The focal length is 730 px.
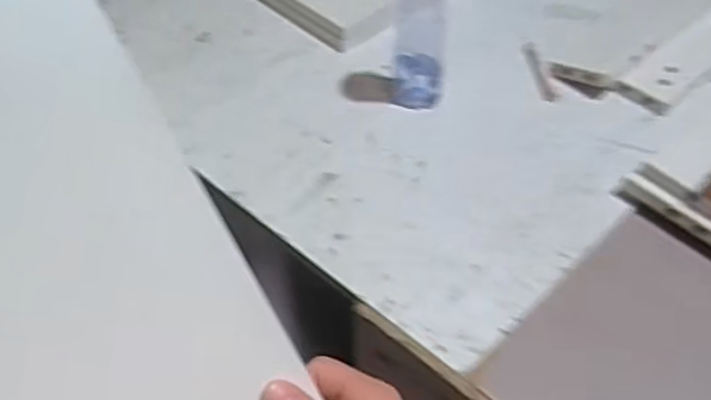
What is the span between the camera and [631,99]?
91.1 cm

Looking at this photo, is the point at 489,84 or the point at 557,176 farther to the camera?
the point at 489,84

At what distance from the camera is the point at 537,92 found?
0.931m

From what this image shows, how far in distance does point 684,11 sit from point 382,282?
1.945ft

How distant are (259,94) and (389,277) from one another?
1.080 ft

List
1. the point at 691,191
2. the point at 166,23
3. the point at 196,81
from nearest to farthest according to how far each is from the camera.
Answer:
the point at 691,191 → the point at 196,81 → the point at 166,23

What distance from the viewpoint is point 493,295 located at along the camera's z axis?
72.3cm

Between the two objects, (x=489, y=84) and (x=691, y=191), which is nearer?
(x=691, y=191)

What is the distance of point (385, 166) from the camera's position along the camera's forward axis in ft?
2.807

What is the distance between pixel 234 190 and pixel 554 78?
1.375 feet

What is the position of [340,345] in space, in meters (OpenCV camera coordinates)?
(-0.017, 0.165, 0.818)

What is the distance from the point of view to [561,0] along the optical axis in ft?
3.476

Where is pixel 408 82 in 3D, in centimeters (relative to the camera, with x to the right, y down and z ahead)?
(6.4, -14.0, 90.8)

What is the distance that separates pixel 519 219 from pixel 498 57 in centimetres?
27.4

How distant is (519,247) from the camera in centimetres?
77.0

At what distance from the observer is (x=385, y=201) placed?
81.2cm

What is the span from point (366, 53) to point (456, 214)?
30.0cm

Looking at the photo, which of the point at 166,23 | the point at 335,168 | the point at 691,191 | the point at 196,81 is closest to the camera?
the point at 691,191

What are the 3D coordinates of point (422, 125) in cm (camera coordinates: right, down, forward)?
(8.1, -8.8, 90.3)

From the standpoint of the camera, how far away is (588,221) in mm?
784

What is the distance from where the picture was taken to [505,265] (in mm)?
753

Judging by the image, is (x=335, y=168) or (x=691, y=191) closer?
(x=691, y=191)

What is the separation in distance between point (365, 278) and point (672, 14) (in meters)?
0.583
